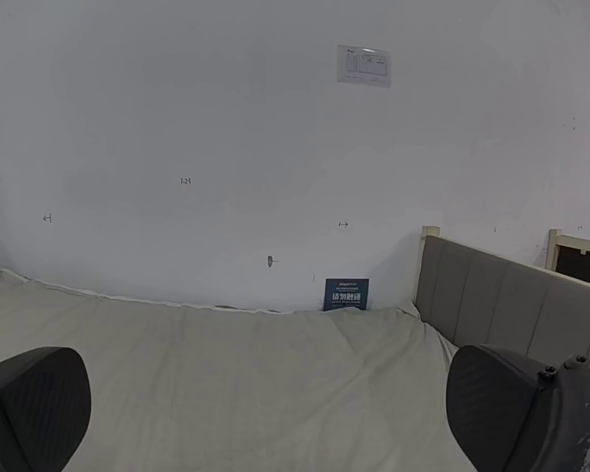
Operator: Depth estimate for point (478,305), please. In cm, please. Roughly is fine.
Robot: I'd estimate 79cm.
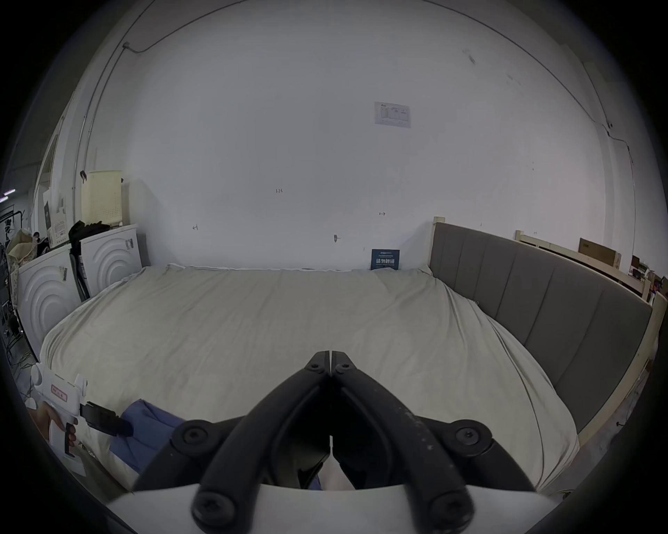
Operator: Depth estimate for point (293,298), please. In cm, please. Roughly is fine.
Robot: I'd estimate 77cm.
